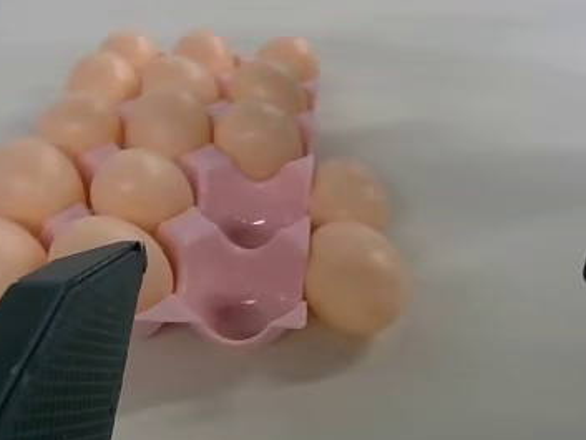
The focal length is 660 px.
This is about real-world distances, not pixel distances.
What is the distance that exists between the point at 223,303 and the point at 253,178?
0.238 ft

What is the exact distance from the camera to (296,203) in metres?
0.280

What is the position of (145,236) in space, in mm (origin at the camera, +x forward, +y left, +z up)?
(244, 54, -6)

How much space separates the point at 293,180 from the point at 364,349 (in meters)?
0.085

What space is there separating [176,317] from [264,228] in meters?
0.064

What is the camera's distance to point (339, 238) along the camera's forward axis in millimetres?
240

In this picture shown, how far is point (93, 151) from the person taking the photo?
301 mm

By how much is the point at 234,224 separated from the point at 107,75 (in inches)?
5.17

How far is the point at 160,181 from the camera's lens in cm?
26.6

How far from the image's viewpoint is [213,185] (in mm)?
279

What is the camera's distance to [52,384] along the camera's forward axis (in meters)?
0.069

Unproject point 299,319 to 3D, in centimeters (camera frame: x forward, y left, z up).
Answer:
(22.7, -0.2, -3.5)

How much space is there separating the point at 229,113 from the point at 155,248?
0.302ft

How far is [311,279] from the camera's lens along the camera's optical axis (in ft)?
0.771

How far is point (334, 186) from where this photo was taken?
28.2 cm

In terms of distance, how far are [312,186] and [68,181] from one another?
102 millimetres

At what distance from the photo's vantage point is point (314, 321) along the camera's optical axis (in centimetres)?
25.4

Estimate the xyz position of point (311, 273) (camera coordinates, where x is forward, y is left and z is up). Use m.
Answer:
(0.236, -0.007, -0.019)
